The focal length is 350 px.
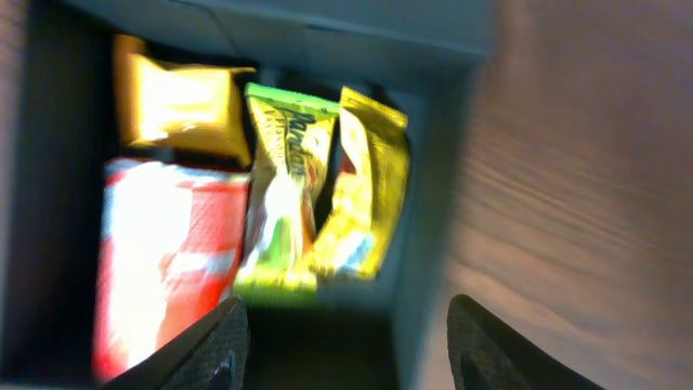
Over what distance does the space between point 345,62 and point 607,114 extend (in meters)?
0.186

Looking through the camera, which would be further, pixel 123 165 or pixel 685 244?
pixel 685 244

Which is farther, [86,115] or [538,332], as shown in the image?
[538,332]

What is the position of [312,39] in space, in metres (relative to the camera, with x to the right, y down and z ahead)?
(-0.014, -0.071, 0.161)

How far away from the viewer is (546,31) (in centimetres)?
22.8

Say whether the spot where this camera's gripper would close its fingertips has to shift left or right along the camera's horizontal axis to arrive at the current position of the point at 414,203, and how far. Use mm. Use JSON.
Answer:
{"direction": "right", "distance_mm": 45}

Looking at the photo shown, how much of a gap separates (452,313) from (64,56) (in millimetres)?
209

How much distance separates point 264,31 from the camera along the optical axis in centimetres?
16.1

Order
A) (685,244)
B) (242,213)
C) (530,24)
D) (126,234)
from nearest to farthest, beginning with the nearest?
(126,234) → (242,213) → (530,24) → (685,244)

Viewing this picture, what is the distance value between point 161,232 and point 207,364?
10.7cm

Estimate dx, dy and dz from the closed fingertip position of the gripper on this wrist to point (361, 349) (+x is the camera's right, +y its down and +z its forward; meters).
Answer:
(0.012, 0.065, 0.128)

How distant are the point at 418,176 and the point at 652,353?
222mm

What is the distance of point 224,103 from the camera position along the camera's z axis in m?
0.193

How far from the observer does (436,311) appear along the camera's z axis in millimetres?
244

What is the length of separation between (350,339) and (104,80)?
0.214 metres

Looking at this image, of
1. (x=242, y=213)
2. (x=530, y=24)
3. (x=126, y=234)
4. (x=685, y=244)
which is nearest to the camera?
(x=126, y=234)

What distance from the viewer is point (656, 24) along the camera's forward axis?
0.232m

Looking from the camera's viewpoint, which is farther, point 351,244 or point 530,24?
point 530,24

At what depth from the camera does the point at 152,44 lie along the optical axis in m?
0.197

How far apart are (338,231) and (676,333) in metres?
0.265

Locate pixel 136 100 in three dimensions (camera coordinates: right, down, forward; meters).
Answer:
(-0.111, -0.050, 0.188)

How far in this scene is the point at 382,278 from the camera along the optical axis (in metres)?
0.234

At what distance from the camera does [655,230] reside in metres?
0.245

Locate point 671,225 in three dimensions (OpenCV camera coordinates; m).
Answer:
(0.232, 0.023, 0.246)

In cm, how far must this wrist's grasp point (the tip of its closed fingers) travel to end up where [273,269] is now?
10.6

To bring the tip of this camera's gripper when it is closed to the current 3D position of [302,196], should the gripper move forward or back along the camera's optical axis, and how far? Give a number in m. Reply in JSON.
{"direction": "forward", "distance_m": 0.098}

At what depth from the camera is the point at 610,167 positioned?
239 mm
